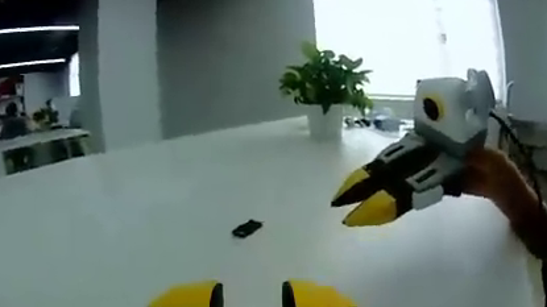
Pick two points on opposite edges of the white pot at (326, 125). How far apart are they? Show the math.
True size ≈ 13.8 cm
Edge pixels: (309, 123), (342, 123)
Size in pixels = 342 - 309 = 33 px
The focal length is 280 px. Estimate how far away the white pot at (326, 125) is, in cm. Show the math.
Distance from the camera = focal length · true size / size in pixels = 280 · 13.8 / 33 = 117.1 cm
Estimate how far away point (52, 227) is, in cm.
34.9
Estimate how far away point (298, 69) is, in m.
1.138
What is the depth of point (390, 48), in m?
2.260
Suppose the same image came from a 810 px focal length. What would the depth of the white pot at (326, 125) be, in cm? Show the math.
Distance from the camera = focal length · true size / size in pixels = 810 · 13.8 / 33 = 338.7 cm
